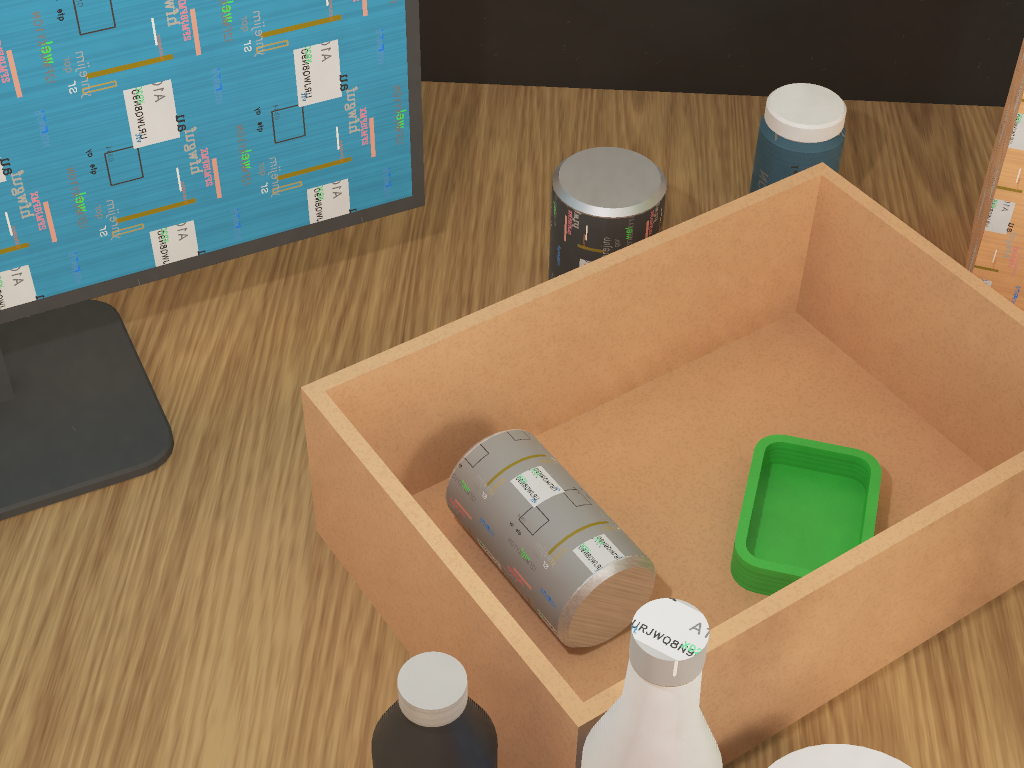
camera depth of the can @ (550, 538) (inches): 33.6
estimated depth of the spot at (622, 335) (inches): 38.7
distance from camera to the spot at (806, 346) (inches): 41.7
the tray @ (802, 510) camera distance (inches): 37.4
the can @ (550, 538) / the tray @ (802, 510) distance (inches): 7.2
